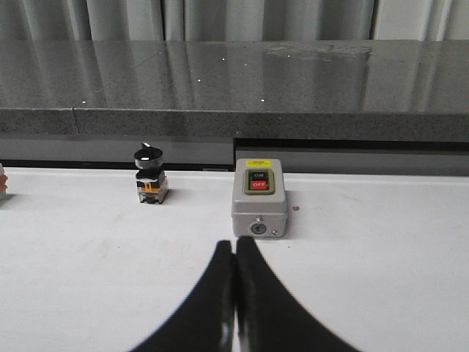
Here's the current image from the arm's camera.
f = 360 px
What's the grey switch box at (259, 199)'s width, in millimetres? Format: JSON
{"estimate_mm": 56}
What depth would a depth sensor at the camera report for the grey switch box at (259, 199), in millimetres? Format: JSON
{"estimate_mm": 381}
